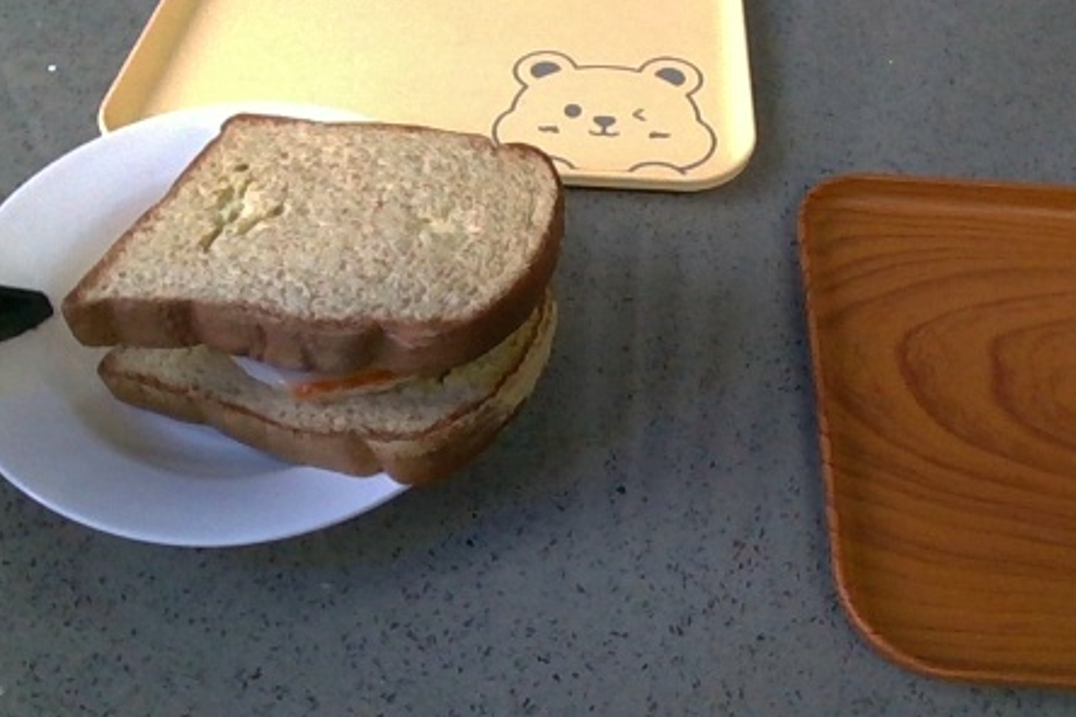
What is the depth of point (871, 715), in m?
0.295
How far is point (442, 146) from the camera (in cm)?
34.6
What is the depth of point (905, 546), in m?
0.331
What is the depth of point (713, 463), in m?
0.348
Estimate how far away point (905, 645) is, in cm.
29.9
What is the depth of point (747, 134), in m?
0.456
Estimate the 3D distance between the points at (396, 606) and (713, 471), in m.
0.122
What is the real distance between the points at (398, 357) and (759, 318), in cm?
17.2
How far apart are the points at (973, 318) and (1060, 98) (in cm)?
17.5
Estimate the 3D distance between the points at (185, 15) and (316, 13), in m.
0.071
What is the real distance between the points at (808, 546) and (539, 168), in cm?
16.2
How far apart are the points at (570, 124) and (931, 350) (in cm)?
20.0
